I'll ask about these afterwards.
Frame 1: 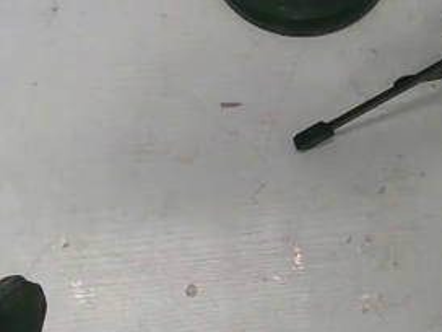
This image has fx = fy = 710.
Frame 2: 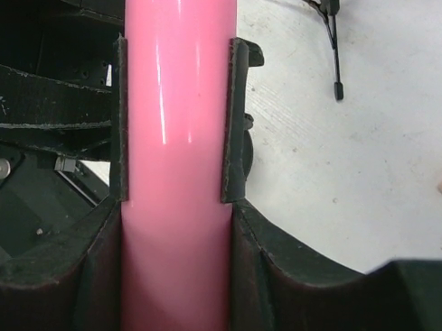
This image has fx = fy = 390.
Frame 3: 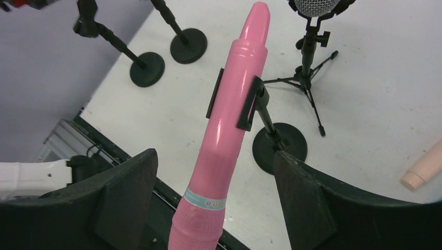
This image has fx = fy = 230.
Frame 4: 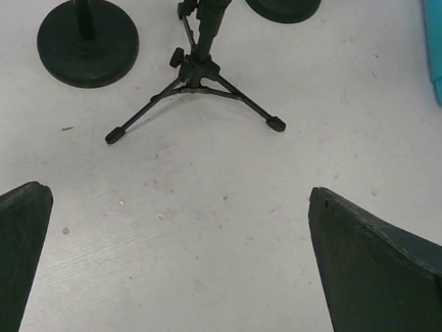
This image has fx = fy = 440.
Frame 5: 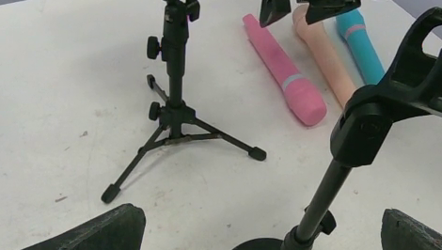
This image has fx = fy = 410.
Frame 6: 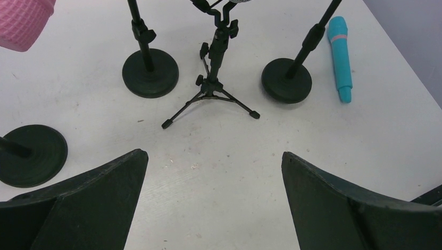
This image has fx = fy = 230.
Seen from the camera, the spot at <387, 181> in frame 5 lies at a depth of 20.4 inches.
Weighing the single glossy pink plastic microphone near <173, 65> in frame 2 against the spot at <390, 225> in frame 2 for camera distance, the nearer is the single glossy pink plastic microphone near <173, 65> in frame 2.
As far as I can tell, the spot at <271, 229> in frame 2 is 4.0 inches from the camera.
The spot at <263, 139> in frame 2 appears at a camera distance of 20.2 inches.
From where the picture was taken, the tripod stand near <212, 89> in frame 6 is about 17.2 inches away.
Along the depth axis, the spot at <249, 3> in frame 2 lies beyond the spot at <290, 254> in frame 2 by 17.0 inches.
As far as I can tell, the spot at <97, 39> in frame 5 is 25.2 inches from the camera.
